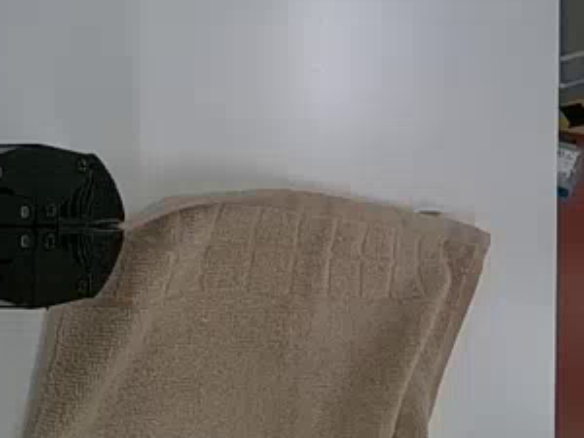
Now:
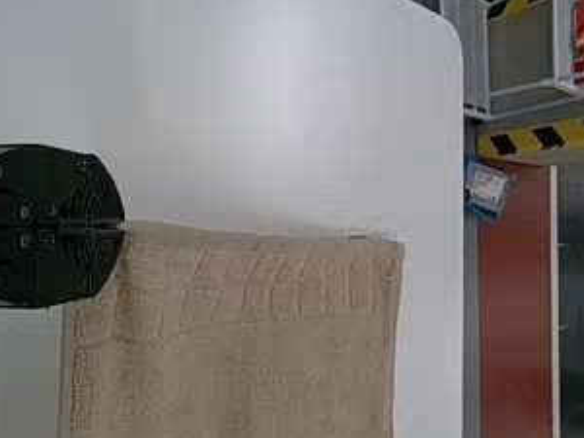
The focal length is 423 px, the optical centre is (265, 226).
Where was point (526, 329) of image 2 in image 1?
out of view
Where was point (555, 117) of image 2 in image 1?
out of view
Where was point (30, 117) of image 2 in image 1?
[85, 48]
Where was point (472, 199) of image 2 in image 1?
hidden
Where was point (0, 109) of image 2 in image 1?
[54, 39]
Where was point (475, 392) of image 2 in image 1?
hidden
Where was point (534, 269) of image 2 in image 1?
out of view
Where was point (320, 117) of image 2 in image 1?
[397, 57]
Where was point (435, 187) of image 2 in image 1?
[525, 141]
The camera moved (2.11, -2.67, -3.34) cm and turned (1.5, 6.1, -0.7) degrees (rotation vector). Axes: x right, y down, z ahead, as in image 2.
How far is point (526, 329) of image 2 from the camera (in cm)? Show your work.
Match in image 1: out of view, so can't triangulate
Depth by eye ≈ 234.7 cm
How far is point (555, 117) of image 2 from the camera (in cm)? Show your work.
Match in image 1: out of view, so can't triangulate
Depth by eye ≈ 174.2 cm
